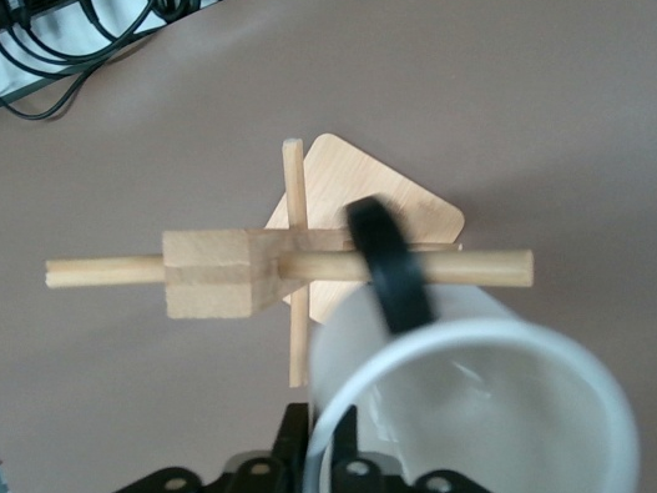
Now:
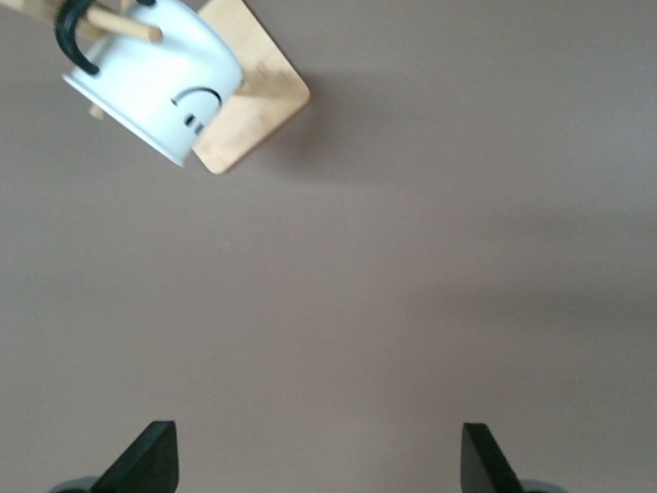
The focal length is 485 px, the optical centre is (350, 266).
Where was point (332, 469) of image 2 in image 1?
out of view
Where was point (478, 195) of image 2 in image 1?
out of view
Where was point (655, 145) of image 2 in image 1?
out of view
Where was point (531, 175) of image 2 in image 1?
out of view
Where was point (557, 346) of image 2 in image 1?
out of view
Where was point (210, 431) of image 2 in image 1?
out of view
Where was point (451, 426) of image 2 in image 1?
out of view
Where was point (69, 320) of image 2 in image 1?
out of view
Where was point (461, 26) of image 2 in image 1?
[625, 70]
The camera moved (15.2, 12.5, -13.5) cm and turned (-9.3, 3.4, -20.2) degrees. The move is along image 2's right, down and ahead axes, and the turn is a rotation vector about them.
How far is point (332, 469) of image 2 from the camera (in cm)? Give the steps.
Match in image 1: out of view, so can't triangulate
Depth ≈ 67.9 cm
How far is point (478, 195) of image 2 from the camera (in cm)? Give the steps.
Match in image 1: out of view, so can't triangulate
Depth ≈ 58.8 cm
